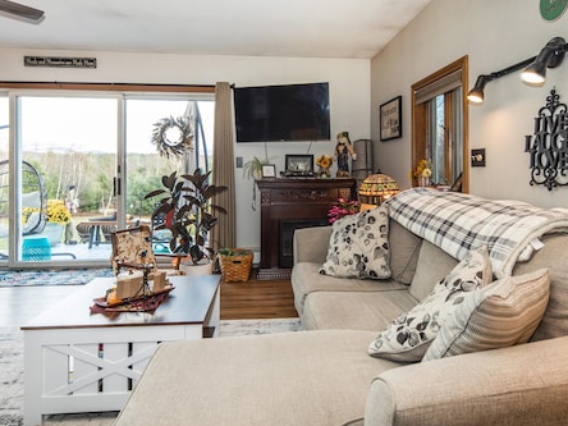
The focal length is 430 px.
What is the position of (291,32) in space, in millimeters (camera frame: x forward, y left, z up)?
(4370, -75, 1821)

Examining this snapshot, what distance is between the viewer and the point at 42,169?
5.26 m

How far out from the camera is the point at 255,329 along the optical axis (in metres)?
3.05

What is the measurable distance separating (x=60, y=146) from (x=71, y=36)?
4.33ft

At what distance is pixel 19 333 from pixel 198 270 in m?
1.68

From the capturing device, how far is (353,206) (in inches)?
166

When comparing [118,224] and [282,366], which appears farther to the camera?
[118,224]

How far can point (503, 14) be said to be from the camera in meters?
2.51

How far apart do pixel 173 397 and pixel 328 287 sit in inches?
53.7

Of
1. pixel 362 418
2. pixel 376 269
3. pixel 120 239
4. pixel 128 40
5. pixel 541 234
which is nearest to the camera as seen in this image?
pixel 362 418

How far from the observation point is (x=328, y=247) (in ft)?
10.3

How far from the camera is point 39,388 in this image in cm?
191

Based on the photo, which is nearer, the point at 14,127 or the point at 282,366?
the point at 282,366

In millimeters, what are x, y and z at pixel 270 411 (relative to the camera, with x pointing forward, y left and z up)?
(1152, 34, -525)

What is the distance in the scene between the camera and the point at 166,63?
5183 millimetres

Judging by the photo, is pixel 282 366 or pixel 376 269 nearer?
pixel 282 366

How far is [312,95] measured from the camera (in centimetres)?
487

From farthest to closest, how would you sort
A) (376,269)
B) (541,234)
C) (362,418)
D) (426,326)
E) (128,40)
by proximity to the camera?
(128,40) → (376,269) → (541,234) → (426,326) → (362,418)

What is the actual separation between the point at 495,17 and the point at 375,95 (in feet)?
8.40

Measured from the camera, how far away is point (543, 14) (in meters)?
2.16

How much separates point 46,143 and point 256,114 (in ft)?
8.27

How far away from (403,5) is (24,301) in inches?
163

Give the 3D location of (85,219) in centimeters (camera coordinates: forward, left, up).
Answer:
(537, 241, -8)
